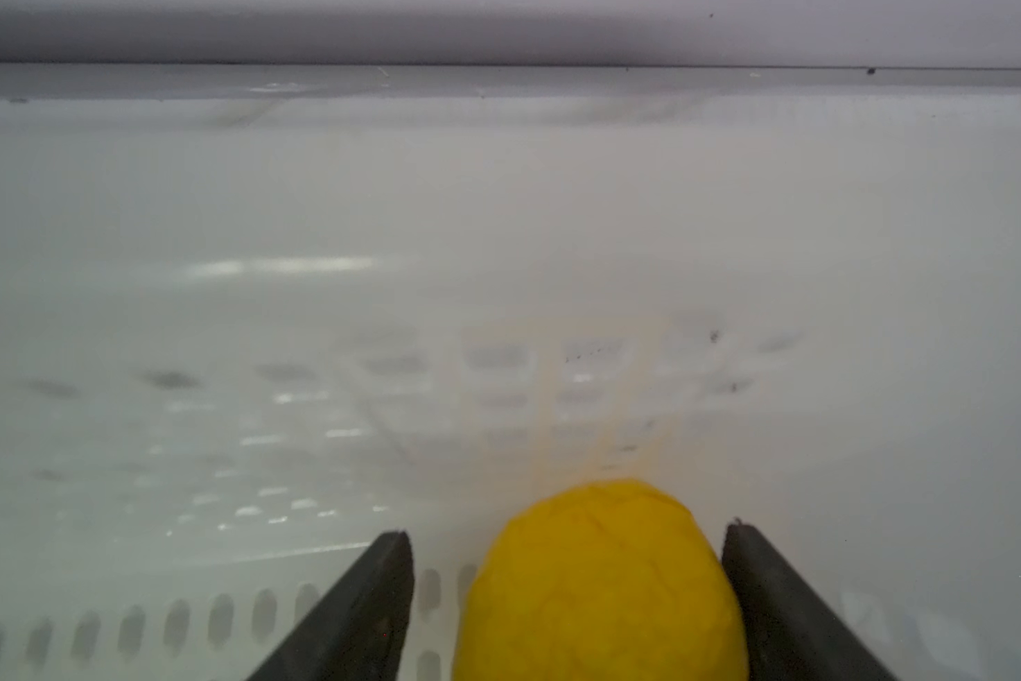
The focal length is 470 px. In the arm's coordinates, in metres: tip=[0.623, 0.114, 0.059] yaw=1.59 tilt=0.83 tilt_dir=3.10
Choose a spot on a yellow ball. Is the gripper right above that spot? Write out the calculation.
Yellow ball: at (601, 623)
Going straight down, the gripper lands at: (558, 551)
Error right in the picture ≈ 0.005 m
Error up in the picture ≈ -0.006 m
Picture right, in the arm's axes = (cos(yaw), sin(yaw)) = (cos(1.59), sin(1.59)) = (-0.019, 1.000)
Picture up, in the arm's axes = (-sin(yaw), cos(yaw)) = (-1.000, -0.019)
Move = error right × picture right + error up × picture up = 0.005 × (-0.019, 1.000) + (-0.006) × (-1.000, -0.019) = (0.006, 0.005) m
Target = tip + move = (0.623, 0.114) + (0.006, 0.005) = (0.629, 0.119) m
Distance to move = √(0.006² + 0.005²) = 0.008 m
Lined up (within 0.02 m)? 0.008 < 0.02, so yes
